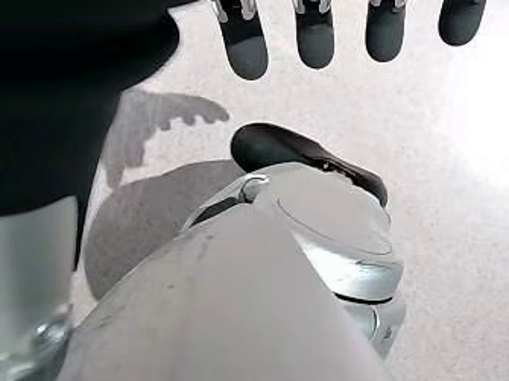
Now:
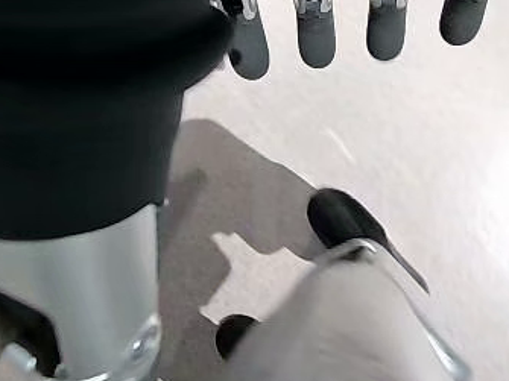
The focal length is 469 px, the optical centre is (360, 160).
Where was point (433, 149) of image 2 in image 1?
[335, 76]
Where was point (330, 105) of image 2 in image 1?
[220, 72]
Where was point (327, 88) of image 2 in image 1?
[210, 57]
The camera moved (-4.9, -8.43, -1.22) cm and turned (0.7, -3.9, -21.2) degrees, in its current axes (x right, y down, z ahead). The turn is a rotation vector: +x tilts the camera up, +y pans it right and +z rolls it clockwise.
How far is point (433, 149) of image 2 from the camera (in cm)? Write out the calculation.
Match in image 1: (335, 76)
Lens distortion: small
Without the rotation = (335, 76) rotated by (-0.7, 3.9, 21.2) degrees = (397, 84)
Disparity in y = 84 − 149 = -65 px
Pixels from centre = 84 − 160 = -76 px
Depth = (focal length × move down − pixels from centre × move ahead) / disparity = (469 × (-8.43) − (-76) × (-1.22)) / (-65) = (-3953.67 − 92.72) / (-65) = -4046.39 / (-65) = 62.3 cm
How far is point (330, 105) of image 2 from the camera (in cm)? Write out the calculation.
Match in image 1: (220, 72)
Lens distortion: small
Without the rotation = (220, 72) rotated by (-0.7, 3.9, 21.2) degrees = (293, 41)
Disparity in y = 41 − 105 = -64 px
Pixels from centre = 41 − 160 = -119 px
Depth = (focal length × move down − pixels from centre × move ahead) / disparity = (469 × (-8.43) − (-119) × (-1.22)) / (-64) = (-3953.67 − 145.18) / (-64) = -4098.85 / (-64) = 64.0 cm
